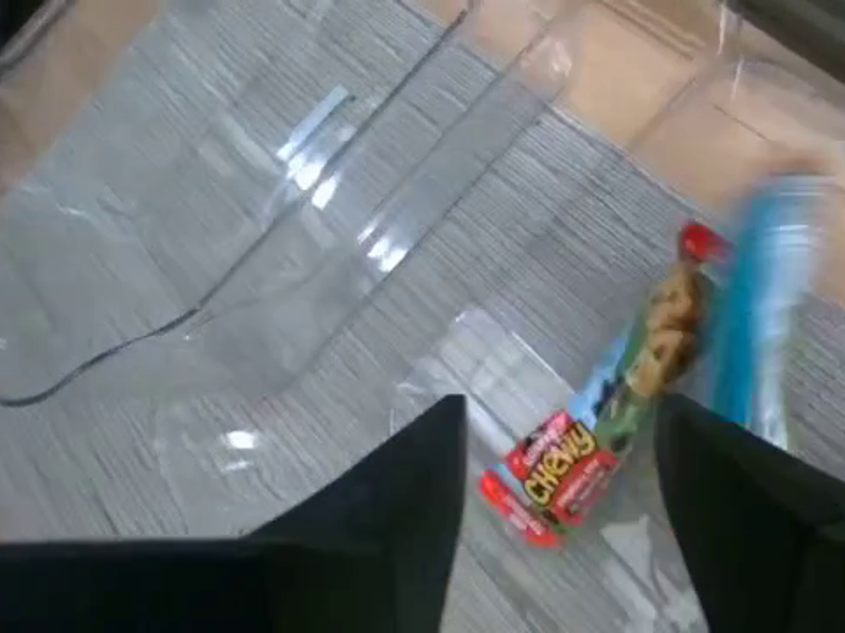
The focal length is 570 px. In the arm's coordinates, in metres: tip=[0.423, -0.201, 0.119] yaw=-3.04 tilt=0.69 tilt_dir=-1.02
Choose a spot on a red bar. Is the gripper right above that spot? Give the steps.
Red bar: pixel (595, 431)
Where the gripper would land: (634, 440)
Gap right in the image ≈ -0.014 m
Gap up in the image ≈ 0.002 m
Image right, in the arm's axes = (cos(yaw), sin(yaw)) = (cos(-3.04), sin(-3.04)) = (-0.995, -0.101)
Image up, in the arm's axes = (-sin(yaw), cos(yaw)) = (0.101, -0.995)
Move = gap right × image right + gap up × image up = -0.014 × (-0.995, -0.101) + 0.002 × (0.101, -0.995) = (0.014, -0.001) m
New position = tip + move = (0.423, -0.201) + (0.014, -0.001) = (0.437, -0.202) m
Distance to move = √(0.014² + (-0.001)²) = 0.014 m
Lined up (within 0.02 m)? 0.014 < 0.02, so yes
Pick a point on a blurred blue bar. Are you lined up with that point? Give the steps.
Blurred blue bar: pixel (761, 317)
Where the gripper would land: (634, 440)
Gap right in the image ≈ 0.048 m
Gap up in the image ≈ 0.043 m
Image right, in the arm's axes = (cos(yaw), sin(yaw)) = (cos(-3.04), sin(-3.04)) = (-0.995, -0.101)
Image up, in the arm's axes = (-sin(yaw), cos(yaw)) = (0.101, -0.995)
Move = gap right × image right + gap up × image up = 0.048 × (-0.995, -0.101) + 0.043 × (0.101, -0.995) = (-0.043, -0.048) m
New position = tip + move = (0.423, -0.201) + (-0.043, -0.048) = (0.380, -0.249) m
Distance to move = √((-0.043)² + (-0.048)²) = 0.064 m
Lined up (within 0.02 m)? 0.064 ≥ 0.02, so no
